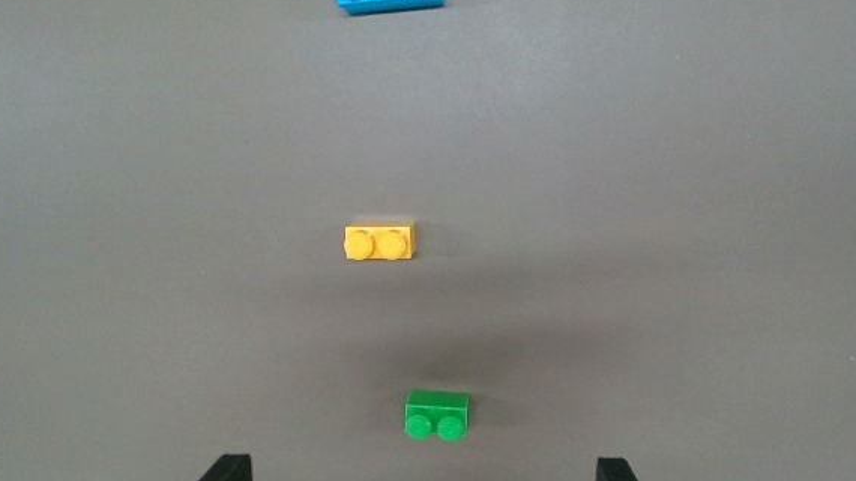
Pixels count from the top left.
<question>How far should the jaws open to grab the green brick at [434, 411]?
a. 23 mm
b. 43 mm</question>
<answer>b. 43 mm</answer>
